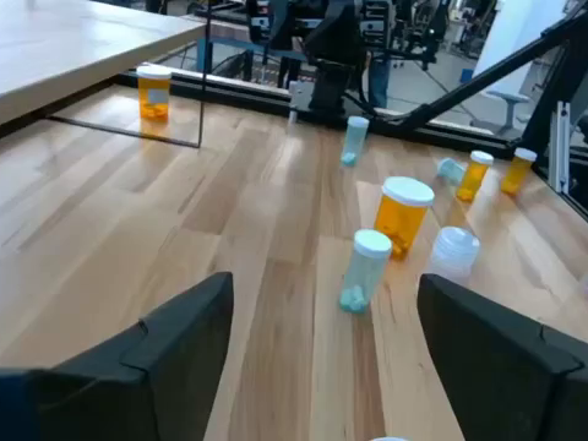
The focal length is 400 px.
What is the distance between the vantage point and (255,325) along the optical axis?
0.281 m

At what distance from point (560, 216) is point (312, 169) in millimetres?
338

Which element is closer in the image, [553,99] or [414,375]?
[414,375]

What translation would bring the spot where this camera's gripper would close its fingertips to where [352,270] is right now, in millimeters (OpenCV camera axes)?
(31, 16, 179)

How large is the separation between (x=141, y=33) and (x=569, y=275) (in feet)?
1.528

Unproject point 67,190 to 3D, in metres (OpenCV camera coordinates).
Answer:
(-0.215, -0.029, 0.378)

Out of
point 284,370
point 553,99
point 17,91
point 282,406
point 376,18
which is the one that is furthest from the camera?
point 553,99

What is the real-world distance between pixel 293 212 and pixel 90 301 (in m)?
0.209

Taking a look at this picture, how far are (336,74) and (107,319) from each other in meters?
0.524

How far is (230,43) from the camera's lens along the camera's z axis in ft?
5.303

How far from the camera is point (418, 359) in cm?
27.9

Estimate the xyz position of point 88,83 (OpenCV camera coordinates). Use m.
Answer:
(-0.117, -0.078, 0.226)

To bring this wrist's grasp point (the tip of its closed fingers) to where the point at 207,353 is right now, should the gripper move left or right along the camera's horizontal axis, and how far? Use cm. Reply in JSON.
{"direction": "left", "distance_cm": 2.9}

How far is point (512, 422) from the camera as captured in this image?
6.9 cm

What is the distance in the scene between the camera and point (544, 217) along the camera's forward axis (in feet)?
1.677

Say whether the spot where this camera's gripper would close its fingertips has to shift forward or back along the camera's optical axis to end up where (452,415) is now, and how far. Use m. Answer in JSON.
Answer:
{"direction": "forward", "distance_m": 0.136}

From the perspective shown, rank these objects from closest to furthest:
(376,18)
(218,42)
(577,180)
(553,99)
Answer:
(376,18) < (553,99) < (577,180) < (218,42)

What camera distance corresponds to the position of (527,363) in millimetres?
65

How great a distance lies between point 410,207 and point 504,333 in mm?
277

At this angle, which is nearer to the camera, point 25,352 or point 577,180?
point 25,352

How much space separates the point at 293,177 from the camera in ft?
1.592

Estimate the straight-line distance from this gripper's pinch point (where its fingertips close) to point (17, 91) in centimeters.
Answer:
16.7

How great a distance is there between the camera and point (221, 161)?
48.9 centimetres

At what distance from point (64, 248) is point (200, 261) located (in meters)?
0.105

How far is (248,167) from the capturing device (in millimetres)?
488

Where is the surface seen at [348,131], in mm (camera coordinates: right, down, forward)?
(73, -119, 533)

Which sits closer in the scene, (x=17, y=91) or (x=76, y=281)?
(x=17, y=91)
